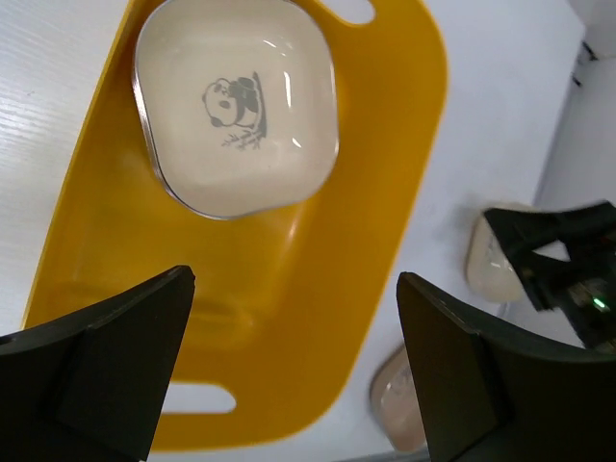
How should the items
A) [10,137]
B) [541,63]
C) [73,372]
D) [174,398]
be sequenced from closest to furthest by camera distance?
[73,372] < [10,137] < [174,398] < [541,63]

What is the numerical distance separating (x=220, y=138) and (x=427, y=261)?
32.0cm

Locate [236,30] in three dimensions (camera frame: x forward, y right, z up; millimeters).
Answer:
(255, -49, 139)

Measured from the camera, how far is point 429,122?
0.922 ft

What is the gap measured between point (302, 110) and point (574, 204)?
1.924 feet

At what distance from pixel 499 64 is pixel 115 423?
0.566 metres

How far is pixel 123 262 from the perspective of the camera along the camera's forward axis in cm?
28.4

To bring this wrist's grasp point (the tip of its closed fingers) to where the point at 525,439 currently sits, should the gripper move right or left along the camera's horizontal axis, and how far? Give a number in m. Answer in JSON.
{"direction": "right", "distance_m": 0.044}

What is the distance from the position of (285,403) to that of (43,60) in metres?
0.285

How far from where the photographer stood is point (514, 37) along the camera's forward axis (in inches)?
19.62

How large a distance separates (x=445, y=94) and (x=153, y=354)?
25.9cm

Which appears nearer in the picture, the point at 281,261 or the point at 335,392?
the point at 335,392

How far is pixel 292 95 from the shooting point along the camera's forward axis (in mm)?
289

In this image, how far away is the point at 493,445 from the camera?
0.075 m

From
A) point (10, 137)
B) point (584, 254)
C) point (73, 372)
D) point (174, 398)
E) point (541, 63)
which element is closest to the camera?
point (73, 372)

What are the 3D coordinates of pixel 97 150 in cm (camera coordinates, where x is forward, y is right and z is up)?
(25.4, -14.3, 5.7)

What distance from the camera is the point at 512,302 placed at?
2.230ft

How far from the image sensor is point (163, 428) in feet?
0.724

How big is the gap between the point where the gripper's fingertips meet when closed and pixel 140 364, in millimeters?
63

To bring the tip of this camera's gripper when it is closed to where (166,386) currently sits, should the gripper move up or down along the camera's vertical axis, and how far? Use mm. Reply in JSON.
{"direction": "down", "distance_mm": 34}

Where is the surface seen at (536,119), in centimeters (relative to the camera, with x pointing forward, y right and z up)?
(56.6, 34.6, 17.3)

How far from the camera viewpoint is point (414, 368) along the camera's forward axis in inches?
4.89

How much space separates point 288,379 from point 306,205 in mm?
156

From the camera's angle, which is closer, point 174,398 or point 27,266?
point 27,266

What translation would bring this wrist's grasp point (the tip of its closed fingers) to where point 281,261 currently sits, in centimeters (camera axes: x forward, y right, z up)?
(21.0, -1.9, -0.9)

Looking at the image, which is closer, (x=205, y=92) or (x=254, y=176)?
(x=205, y=92)

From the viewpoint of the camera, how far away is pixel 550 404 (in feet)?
0.183
